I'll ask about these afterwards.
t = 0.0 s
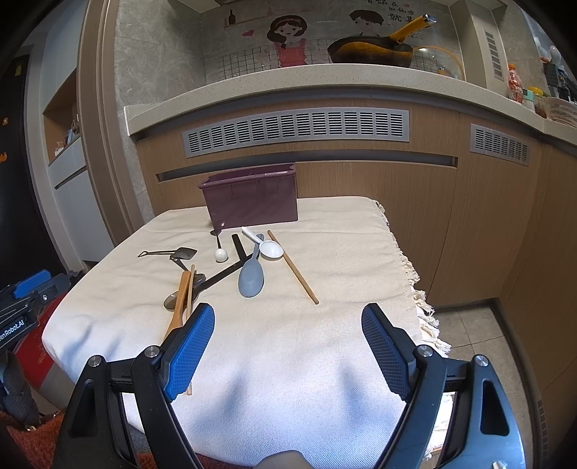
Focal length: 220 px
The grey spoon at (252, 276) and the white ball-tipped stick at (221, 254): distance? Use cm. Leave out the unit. 8.8
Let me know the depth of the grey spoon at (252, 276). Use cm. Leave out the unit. 28.4
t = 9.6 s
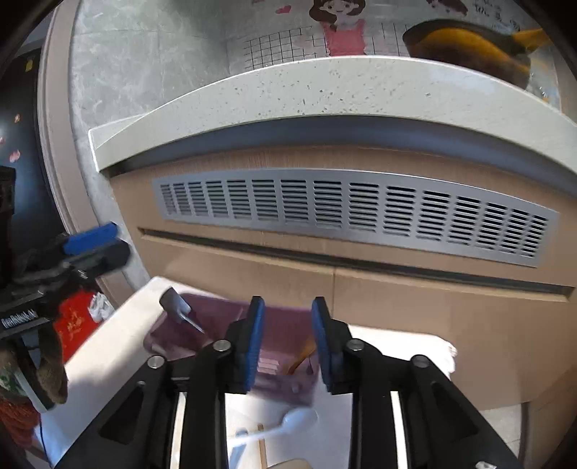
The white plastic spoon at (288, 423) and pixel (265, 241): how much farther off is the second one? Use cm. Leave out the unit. 9.6
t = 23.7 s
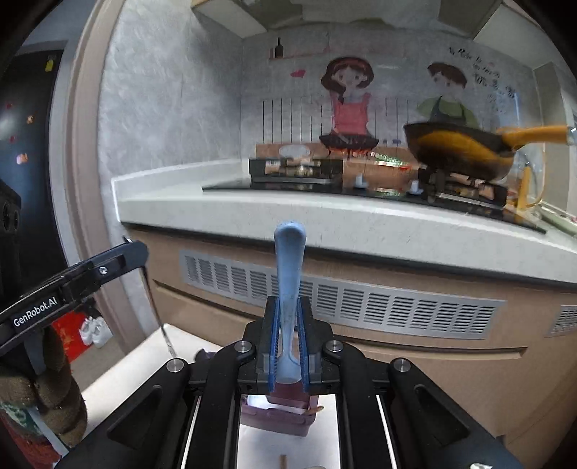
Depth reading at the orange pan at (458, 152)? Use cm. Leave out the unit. 30.8
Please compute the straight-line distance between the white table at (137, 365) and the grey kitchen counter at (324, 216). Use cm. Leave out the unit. 48.8
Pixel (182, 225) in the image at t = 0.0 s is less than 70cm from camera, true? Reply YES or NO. YES
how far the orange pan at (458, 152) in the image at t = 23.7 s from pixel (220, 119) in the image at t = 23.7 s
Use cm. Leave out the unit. 77.7
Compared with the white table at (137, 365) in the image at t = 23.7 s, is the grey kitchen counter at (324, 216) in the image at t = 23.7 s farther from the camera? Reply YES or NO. NO
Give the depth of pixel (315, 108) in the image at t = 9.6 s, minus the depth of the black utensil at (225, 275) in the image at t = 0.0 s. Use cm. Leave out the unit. -15.3
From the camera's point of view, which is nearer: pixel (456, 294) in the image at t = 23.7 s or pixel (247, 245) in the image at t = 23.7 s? pixel (456, 294) in the image at t = 23.7 s
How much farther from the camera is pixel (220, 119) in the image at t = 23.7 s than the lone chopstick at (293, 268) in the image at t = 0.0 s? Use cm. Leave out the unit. 41.7
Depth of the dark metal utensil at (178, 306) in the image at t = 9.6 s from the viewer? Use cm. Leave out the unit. 24.1
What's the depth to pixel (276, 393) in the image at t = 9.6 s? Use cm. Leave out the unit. 19.8
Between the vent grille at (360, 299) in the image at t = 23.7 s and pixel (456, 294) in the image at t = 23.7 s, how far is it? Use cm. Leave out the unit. 14.4
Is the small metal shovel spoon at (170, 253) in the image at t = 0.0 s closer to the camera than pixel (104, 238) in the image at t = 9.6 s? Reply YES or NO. NO
